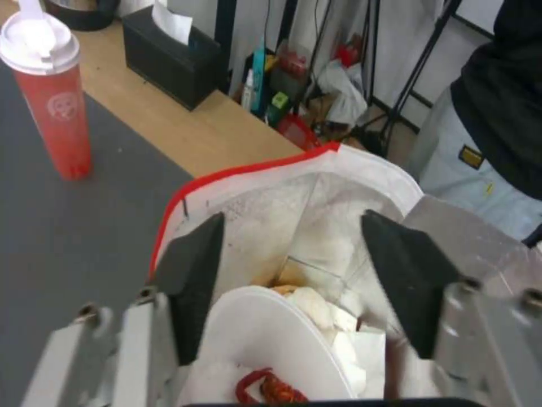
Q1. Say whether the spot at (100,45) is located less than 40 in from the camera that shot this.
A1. yes

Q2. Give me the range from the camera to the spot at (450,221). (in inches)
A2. Depth: 11.6 in.

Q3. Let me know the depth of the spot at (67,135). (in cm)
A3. About 44.0 cm from the camera.

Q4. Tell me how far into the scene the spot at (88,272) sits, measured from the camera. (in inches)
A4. It's 16.7 in away.

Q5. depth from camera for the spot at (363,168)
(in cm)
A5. Depth: 29.3 cm.

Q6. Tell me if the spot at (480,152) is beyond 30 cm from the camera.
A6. yes

